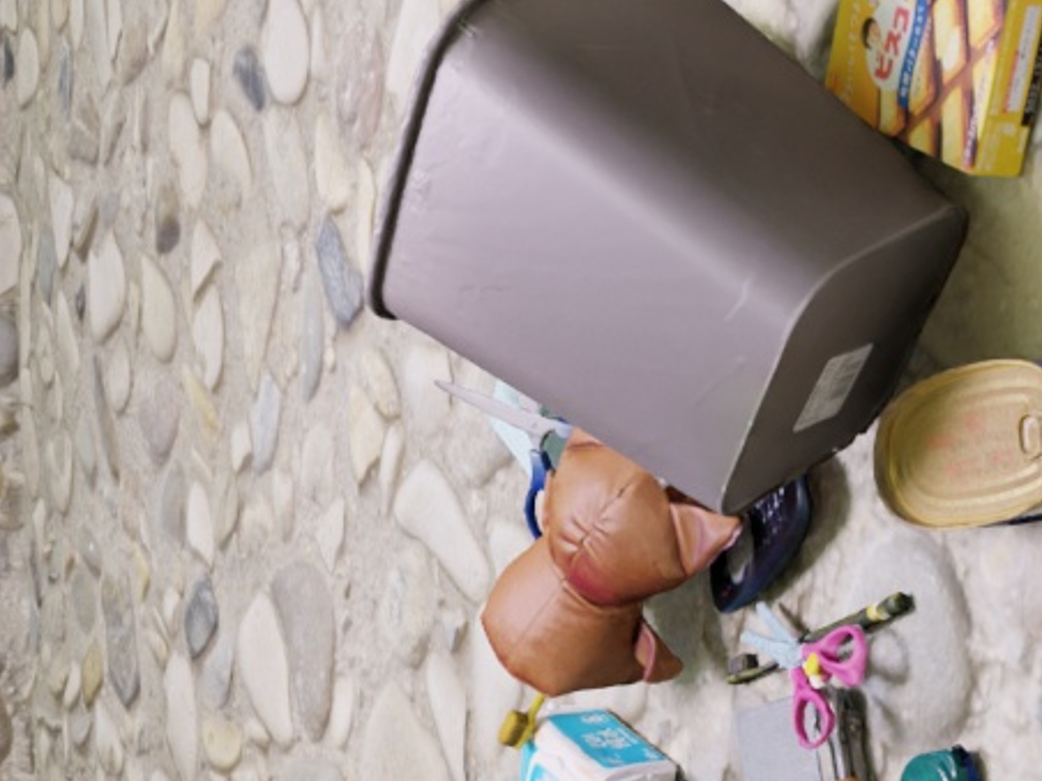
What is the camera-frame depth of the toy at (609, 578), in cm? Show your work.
Edges: (654, 476), (542, 695)
True span across the view: about 14.3 cm
Span in pixels = sqrt((654 - 542)^2 + (695 - 476)^2) = 246 px
Focal length: about 2120 px
Depth = focal length * true span / span in pixels = 2120 * 14.3 / 246 = 123.2 cm
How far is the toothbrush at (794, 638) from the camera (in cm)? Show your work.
Edges: (725, 666), (912, 594)
True span across the view: about 10.9 cm
Span in pixels = sqrt((912 - 725)^2 + (666 - 594)^2) = 200 px
Depth = focal length * true span / span in pixels = 2120 * 10.9 / 200 = 115.5 cm
